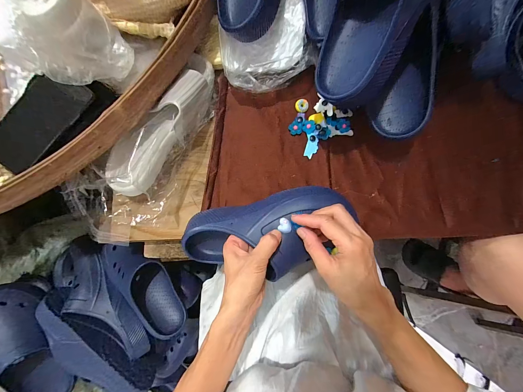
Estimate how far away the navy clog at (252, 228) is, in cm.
34.5
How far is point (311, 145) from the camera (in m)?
0.423
